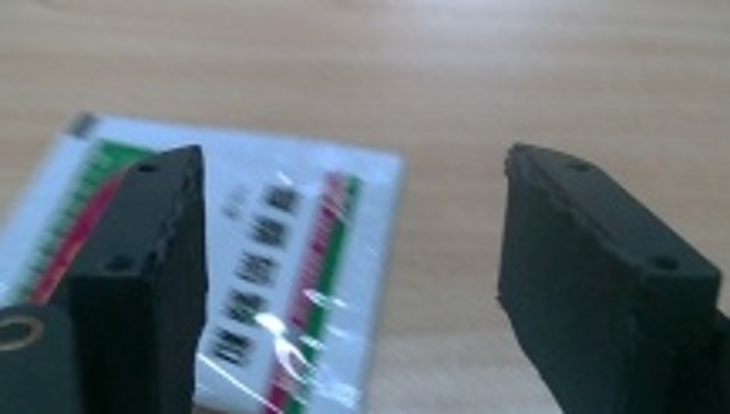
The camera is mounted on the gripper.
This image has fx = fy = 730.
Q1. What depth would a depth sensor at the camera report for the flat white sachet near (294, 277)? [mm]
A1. Around 151 mm.

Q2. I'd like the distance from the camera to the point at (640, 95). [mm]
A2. Around 191 mm.

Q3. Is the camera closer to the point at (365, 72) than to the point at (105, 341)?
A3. No.

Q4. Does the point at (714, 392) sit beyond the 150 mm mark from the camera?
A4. No.

